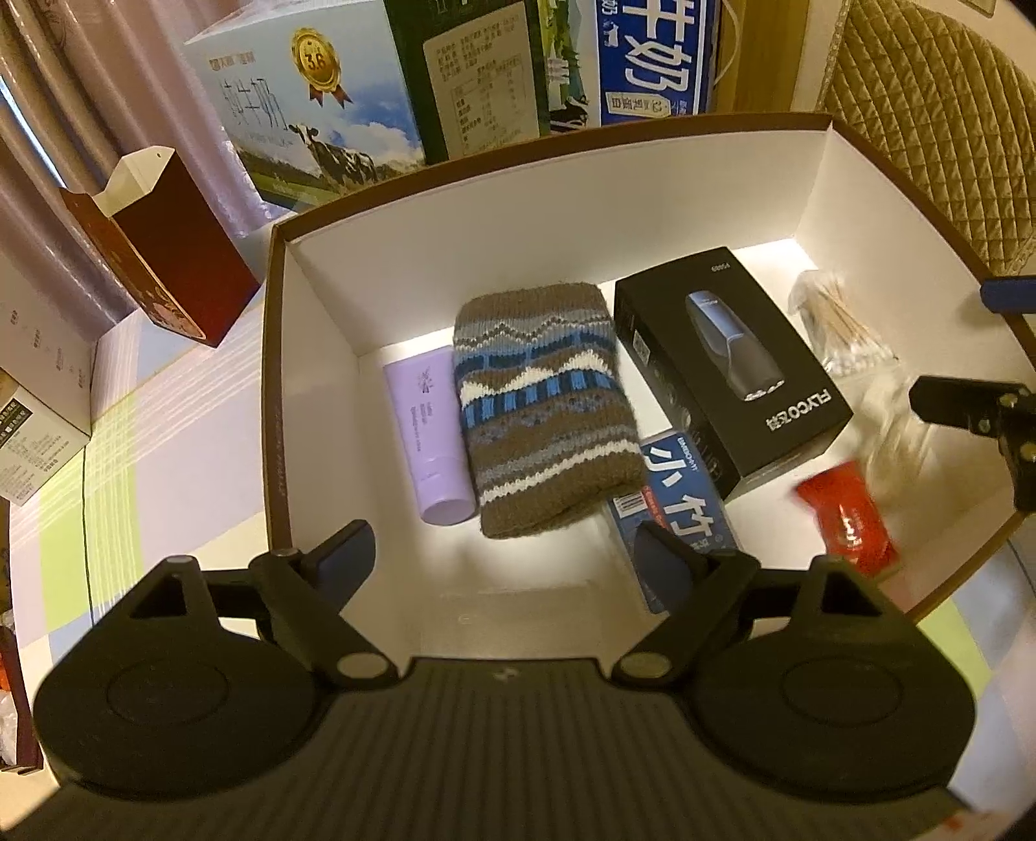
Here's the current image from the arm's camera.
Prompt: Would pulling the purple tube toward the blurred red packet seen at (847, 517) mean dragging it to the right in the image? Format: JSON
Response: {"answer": "yes"}

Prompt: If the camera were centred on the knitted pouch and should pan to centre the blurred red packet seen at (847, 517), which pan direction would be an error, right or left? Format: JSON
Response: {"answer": "left"}

